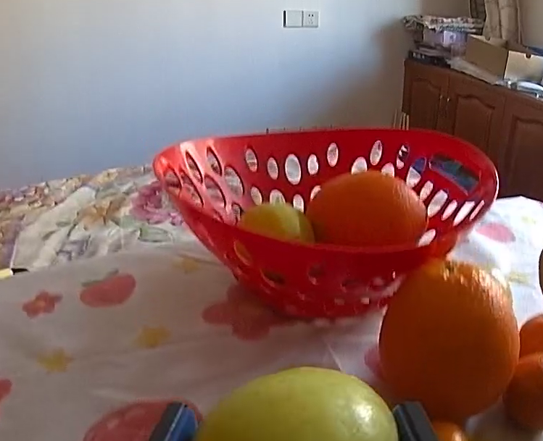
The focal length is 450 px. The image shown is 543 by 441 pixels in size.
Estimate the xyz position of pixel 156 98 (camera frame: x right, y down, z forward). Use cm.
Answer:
(-53.7, -58.7, 199.6)

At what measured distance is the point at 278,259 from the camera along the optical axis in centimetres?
23.7

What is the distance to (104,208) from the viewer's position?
44.64 inches

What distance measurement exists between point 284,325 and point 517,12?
2208 millimetres

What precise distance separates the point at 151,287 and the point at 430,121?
6.795ft

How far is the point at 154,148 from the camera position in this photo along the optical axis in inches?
82.76

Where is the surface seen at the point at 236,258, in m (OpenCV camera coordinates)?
(-0.020, 0.022, 0.259)

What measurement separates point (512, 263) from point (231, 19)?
1.88 metres

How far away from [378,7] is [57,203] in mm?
1794

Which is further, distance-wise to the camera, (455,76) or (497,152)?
(455,76)

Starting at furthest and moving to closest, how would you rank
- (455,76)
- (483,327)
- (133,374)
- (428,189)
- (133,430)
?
(455,76), (428,189), (133,374), (133,430), (483,327)

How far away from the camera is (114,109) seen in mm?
1957

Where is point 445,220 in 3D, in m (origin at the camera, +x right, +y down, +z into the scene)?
(0.137, -0.003, 0.334)

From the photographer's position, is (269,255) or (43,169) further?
(43,169)

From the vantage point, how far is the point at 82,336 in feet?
0.97

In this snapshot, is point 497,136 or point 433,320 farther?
point 497,136

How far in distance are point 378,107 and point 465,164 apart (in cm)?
211.5

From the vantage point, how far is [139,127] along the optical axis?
2.03m

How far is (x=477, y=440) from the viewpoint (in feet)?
0.68

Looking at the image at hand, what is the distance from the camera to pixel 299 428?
0.277 feet

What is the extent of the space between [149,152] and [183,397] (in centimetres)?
198.3

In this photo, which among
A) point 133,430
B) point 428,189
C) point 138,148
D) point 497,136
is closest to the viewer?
point 133,430

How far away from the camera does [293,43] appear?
6.744ft
